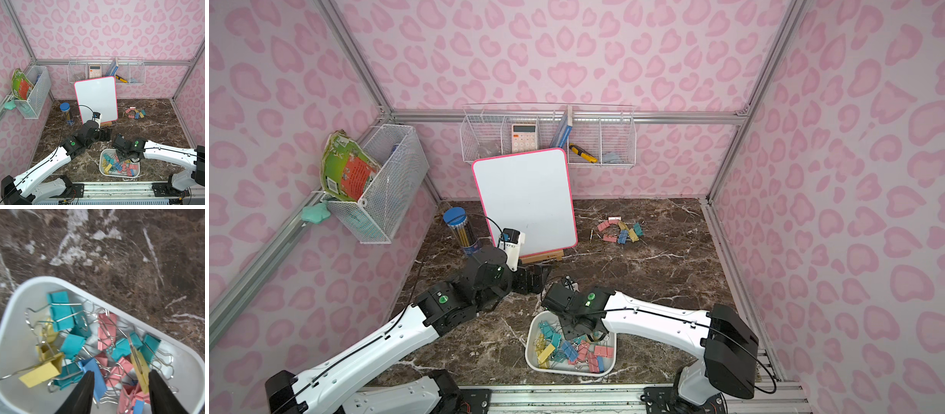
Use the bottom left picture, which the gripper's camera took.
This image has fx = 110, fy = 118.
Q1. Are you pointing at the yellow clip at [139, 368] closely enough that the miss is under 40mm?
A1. No

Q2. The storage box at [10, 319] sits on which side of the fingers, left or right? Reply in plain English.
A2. Left!

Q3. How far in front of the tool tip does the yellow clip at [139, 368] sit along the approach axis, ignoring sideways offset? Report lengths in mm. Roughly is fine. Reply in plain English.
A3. Roughly 43mm.

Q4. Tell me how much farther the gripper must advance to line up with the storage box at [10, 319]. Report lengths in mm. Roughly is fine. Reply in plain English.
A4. Around 50mm to go.

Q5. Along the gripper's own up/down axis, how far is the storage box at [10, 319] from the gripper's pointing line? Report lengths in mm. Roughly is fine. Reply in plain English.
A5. Roughly 23mm up.

